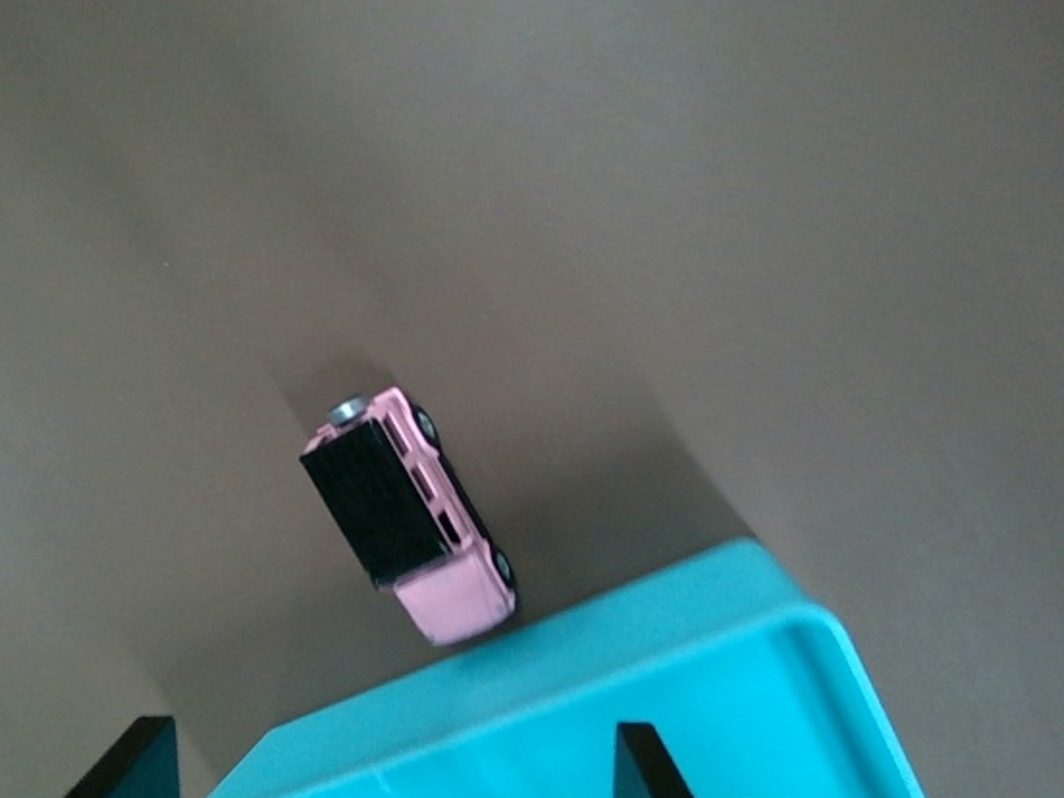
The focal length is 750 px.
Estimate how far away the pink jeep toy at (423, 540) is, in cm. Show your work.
True size ≈ 13.0 cm
Endpoints: (343, 401), (477, 634)
Apparent size = √((477 - 343)² + (634 - 401)²) = 269 px
Depth = focal length × true size / apparent size = 750 × 13.0 / 269 = 36.2 cm
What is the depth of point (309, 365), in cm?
37.3
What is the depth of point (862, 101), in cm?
30.4
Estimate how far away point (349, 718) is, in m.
0.379
